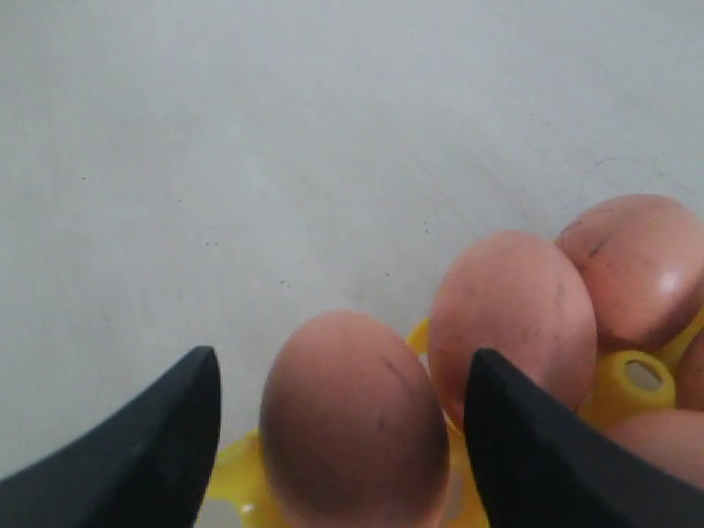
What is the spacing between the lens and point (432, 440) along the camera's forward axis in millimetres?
110

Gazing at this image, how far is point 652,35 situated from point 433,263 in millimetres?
239

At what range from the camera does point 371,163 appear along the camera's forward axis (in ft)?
0.88

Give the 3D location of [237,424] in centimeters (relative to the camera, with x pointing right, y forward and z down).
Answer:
(-3.8, 18.4, 6.2)

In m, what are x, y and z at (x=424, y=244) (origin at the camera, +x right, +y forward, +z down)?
(0.032, 0.235, 0.002)

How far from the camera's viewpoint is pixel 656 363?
0.14m

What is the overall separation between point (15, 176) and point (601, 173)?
0.929 ft

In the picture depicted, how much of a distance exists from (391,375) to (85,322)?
149mm

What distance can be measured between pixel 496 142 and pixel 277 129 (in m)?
0.11

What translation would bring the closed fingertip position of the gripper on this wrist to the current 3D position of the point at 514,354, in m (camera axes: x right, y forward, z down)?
(0.039, 0.007, -0.005)

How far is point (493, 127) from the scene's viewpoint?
0.941ft

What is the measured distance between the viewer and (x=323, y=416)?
10.6 centimetres

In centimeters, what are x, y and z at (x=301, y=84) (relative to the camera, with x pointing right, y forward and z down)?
(-2.8, 31.5, -9.1)

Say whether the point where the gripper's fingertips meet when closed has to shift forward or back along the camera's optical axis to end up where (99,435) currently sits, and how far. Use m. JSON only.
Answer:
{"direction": "back", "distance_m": 0.039}

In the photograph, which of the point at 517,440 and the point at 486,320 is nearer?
the point at 517,440

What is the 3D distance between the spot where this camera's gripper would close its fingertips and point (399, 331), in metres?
0.09

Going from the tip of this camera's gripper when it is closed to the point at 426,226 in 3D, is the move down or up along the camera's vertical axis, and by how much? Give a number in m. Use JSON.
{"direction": "up", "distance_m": 0.039}

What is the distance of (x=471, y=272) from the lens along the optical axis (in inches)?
5.52

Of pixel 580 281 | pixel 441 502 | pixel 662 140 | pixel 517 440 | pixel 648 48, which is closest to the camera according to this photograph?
pixel 517 440

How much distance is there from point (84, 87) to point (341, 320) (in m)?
0.27

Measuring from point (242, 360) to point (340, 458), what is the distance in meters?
0.10

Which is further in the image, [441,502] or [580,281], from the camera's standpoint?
[580,281]

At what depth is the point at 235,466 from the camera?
0.424 feet

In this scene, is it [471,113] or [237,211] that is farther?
[471,113]

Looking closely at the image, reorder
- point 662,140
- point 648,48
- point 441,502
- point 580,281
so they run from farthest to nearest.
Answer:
point 648,48, point 662,140, point 580,281, point 441,502

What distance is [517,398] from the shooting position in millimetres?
94

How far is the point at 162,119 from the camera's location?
296mm
